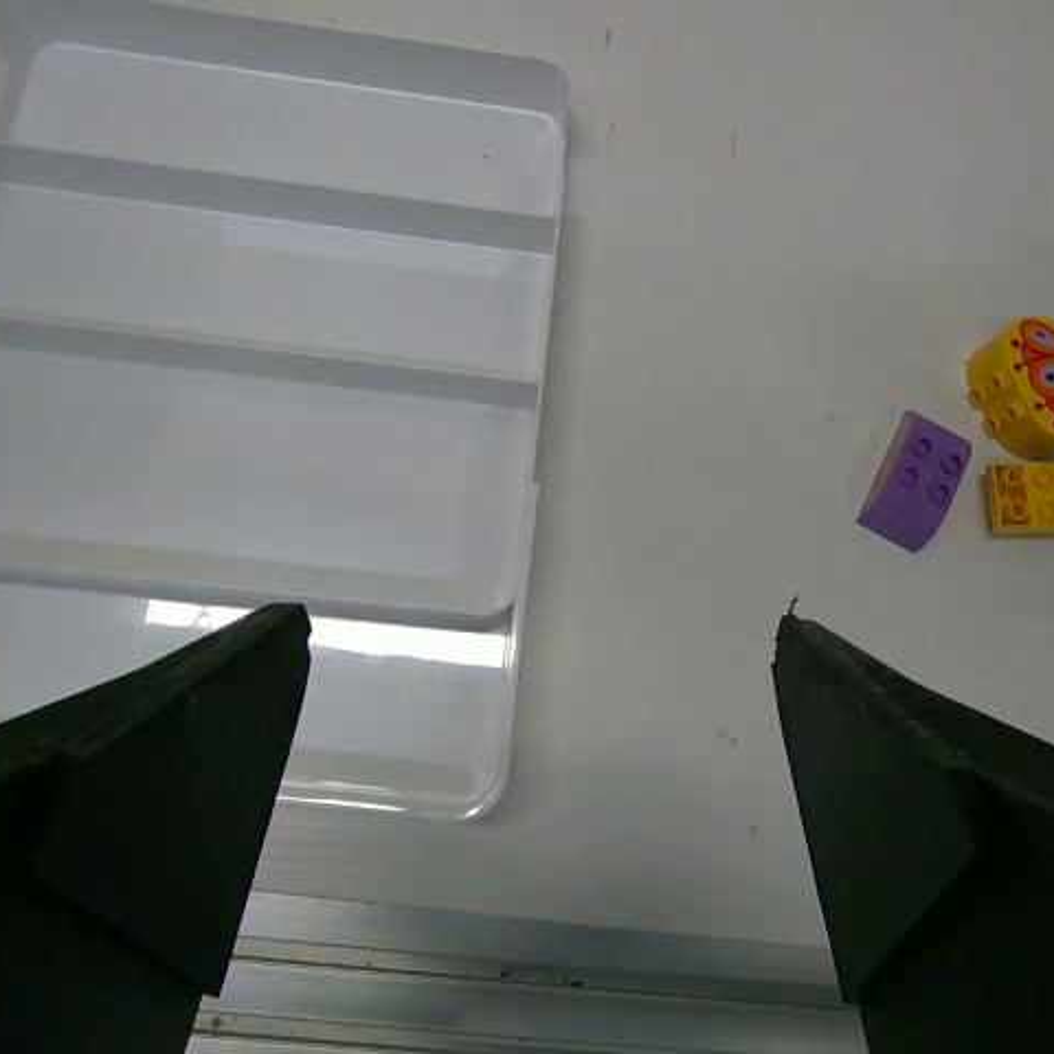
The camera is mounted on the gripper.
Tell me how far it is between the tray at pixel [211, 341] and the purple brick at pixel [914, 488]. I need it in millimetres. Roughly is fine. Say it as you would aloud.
Three hundred nineteen millimetres.

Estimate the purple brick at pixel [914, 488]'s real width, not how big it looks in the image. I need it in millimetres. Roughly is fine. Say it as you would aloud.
Thirty-five millimetres.

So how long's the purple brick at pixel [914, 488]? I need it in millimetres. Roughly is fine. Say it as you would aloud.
Fifty-six millimetres.

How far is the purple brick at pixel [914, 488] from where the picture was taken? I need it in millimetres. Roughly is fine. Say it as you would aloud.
Three hundred ninety-two millimetres.

